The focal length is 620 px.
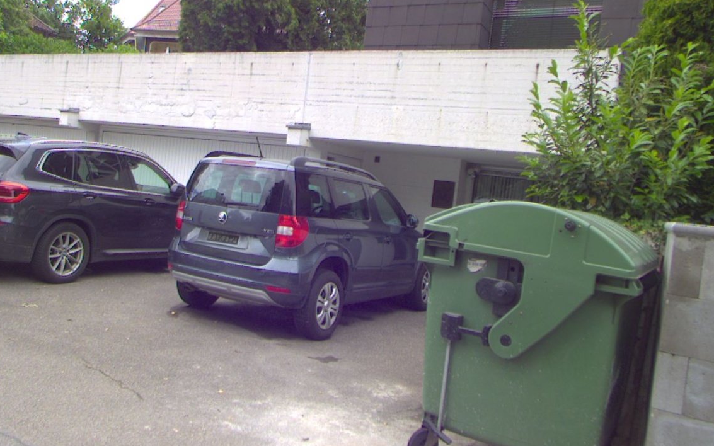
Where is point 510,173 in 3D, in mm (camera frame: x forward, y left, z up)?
(11441, -2677, 849)

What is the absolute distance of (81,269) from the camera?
708 centimetres

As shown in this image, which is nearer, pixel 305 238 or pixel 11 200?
pixel 305 238

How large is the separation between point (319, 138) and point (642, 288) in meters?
7.18

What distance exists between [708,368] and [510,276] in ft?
2.87

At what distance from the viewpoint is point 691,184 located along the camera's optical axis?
4335 millimetres

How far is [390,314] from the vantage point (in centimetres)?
783

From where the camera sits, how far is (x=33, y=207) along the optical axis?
644 centimetres

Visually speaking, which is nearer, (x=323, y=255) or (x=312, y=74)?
(x=323, y=255)

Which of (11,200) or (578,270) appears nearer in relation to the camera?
(578,270)

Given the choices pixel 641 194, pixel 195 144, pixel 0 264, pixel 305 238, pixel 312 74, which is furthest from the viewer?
pixel 195 144

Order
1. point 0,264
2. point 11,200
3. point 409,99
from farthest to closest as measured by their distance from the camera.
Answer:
point 409,99 → point 0,264 → point 11,200

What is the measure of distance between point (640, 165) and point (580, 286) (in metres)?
2.03

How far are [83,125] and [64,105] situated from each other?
58 centimetres

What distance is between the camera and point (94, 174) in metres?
7.46

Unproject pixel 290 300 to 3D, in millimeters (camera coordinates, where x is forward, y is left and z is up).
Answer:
(5606, 617, -678)

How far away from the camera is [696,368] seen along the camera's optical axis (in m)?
2.92

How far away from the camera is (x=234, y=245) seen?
228 inches

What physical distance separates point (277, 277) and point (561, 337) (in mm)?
2971

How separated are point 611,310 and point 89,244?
239 inches

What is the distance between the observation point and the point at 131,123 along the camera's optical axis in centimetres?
1140

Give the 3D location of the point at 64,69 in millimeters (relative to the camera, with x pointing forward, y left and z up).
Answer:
(12195, 6060, 3059)

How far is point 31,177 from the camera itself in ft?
21.4
